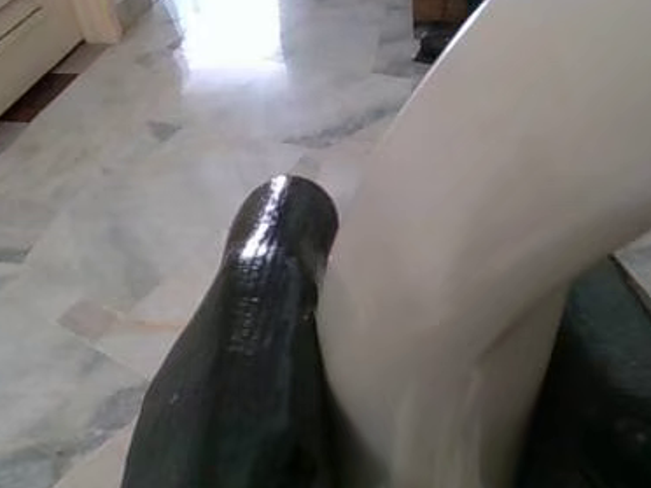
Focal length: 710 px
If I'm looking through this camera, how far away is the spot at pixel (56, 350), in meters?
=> 1.076 m
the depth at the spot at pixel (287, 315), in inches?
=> 2.5 in
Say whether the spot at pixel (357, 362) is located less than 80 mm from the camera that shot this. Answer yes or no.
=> Yes
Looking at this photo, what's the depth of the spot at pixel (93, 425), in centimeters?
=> 96.8 cm
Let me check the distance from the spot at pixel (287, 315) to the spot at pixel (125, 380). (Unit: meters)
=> 1.013 m
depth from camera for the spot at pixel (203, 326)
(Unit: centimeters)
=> 6.5 cm
